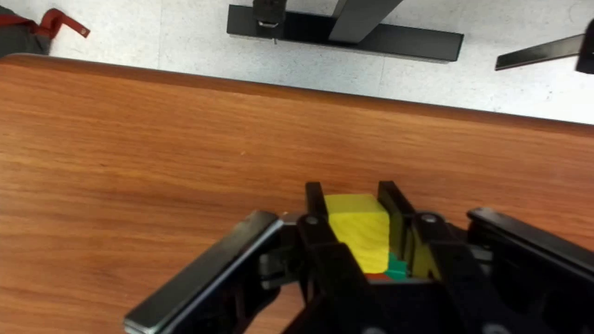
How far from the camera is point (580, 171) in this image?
206mm

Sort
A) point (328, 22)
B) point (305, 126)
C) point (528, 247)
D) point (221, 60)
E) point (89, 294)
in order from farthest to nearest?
point (221, 60) > point (328, 22) > point (89, 294) > point (305, 126) > point (528, 247)

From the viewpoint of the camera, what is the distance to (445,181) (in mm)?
208

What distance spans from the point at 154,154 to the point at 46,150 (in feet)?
0.217

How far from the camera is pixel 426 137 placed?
0.664 feet

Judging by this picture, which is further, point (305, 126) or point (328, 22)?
point (328, 22)

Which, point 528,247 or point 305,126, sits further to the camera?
point 305,126

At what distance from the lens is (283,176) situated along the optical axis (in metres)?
0.208

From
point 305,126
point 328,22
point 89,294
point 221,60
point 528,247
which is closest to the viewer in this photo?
point 528,247

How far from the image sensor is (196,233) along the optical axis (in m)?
0.217

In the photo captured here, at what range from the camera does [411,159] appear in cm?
20.5

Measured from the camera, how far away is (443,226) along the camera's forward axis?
0.123 m

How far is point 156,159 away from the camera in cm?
20.8

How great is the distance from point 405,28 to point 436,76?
0.150 m

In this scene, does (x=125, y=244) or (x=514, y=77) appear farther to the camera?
(x=514, y=77)

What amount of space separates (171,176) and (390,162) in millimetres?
134

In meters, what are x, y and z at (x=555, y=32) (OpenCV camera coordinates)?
(0.645, -0.338, 0.852)

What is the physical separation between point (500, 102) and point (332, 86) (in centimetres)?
44.1

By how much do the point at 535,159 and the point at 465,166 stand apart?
0.137 feet

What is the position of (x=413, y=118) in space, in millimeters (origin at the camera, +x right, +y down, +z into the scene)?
(68, -29, 200)

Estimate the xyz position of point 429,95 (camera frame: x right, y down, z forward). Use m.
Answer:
(0.351, -0.190, 0.899)

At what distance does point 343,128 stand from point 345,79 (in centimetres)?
74.1

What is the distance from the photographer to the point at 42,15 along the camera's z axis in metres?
0.906
